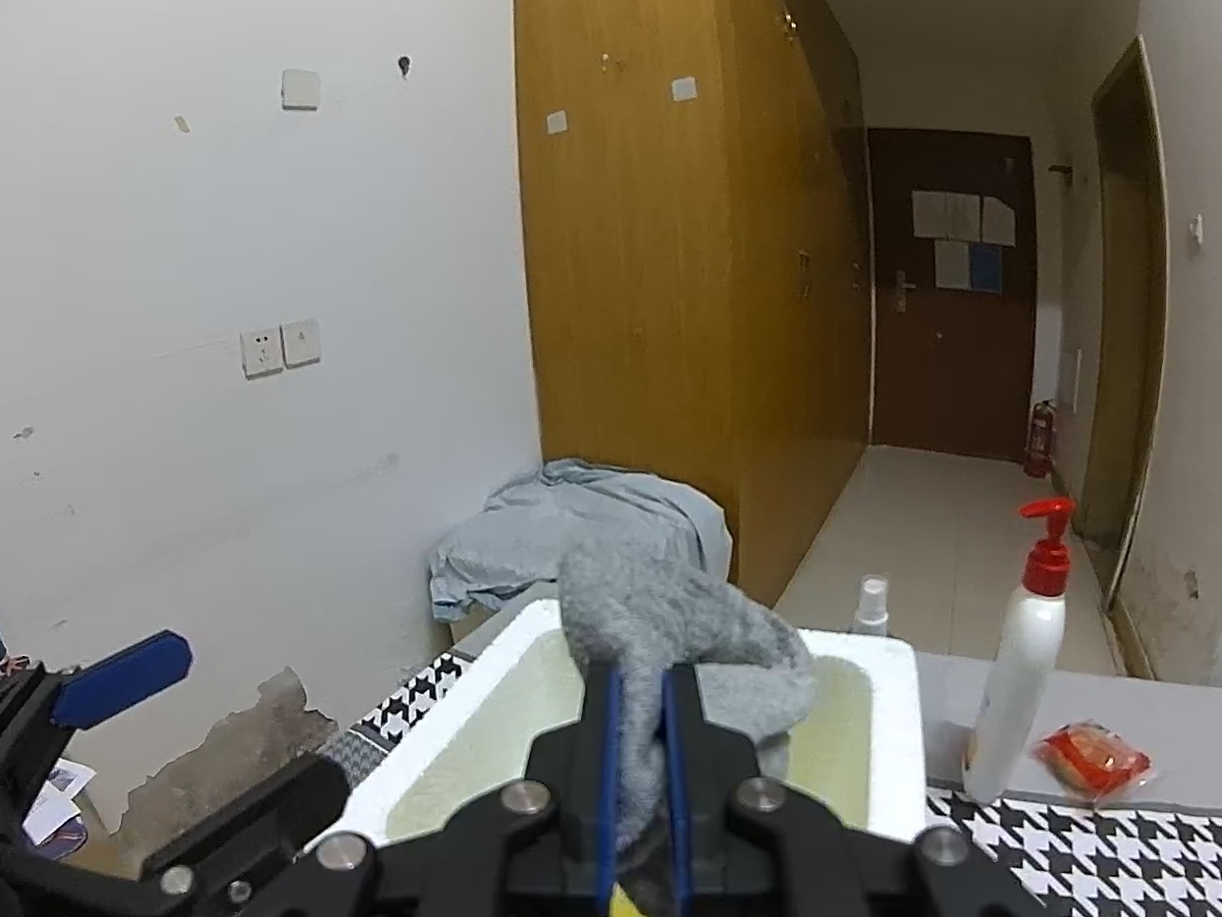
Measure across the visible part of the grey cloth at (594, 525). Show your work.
True span ≈ 69.0 cm
Edge pixels: (432, 551), (720, 506)
Span in pixels = sqrt((720 - 432)^2 + (551 - 506)^2) = 291 px
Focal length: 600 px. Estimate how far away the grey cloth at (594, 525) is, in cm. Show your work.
Depth = focal length * true span / span in pixels = 600 * 69.0 / 291 = 142.3 cm
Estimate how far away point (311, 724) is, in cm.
109.7
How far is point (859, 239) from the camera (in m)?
2.833
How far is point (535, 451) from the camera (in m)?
1.689
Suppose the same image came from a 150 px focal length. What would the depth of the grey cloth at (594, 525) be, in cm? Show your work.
Depth = focal length * true span / span in pixels = 150 * 69.0 / 291 = 35.6 cm
